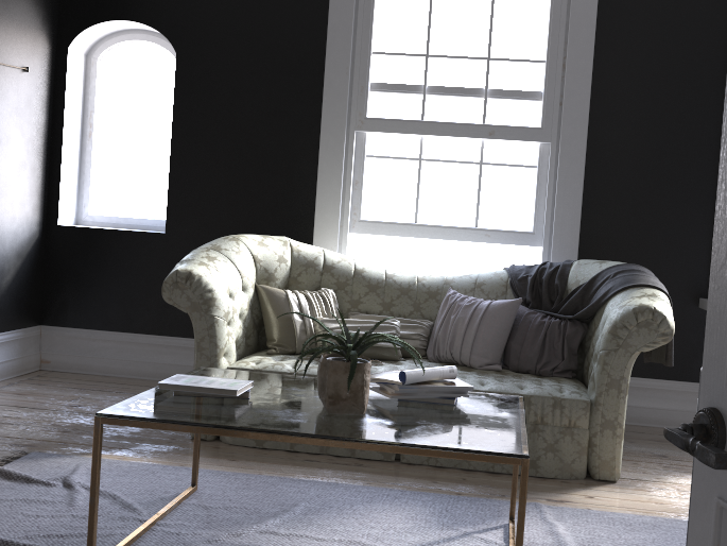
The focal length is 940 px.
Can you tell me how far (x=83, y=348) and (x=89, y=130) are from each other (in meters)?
1.68

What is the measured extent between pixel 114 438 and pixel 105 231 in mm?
2271

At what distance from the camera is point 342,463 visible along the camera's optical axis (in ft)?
16.2

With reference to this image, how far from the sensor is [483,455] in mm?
3000

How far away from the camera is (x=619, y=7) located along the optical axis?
6.39 metres

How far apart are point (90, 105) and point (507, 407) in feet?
15.7

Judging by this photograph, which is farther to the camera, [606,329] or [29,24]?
[29,24]

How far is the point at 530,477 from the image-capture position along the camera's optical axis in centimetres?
490

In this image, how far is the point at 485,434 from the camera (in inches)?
127

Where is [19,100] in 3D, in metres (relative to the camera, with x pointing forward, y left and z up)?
(6.57, 2.37, 1.19)

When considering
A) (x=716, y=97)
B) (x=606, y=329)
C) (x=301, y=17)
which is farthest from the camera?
(x=301, y=17)

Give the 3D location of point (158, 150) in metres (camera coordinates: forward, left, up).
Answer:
(7.29, 1.57, 0.94)

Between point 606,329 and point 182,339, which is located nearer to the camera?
point 606,329

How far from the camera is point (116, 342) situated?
7.03 metres

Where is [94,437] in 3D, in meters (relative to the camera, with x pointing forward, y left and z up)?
(3.20, 0.90, -0.55)

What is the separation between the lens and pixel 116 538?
3.62m

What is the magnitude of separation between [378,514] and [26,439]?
2.09 m

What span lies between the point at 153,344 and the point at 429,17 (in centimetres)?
308

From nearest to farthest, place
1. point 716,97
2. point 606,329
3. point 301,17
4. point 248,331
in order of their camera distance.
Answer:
1. point 606,329
2. point 248,331
3. point 716,97
4. point 301,17

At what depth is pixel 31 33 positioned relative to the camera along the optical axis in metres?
6.65

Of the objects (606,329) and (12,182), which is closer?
(606,329)

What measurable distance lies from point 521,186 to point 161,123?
281cm

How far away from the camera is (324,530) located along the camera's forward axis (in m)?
3.85
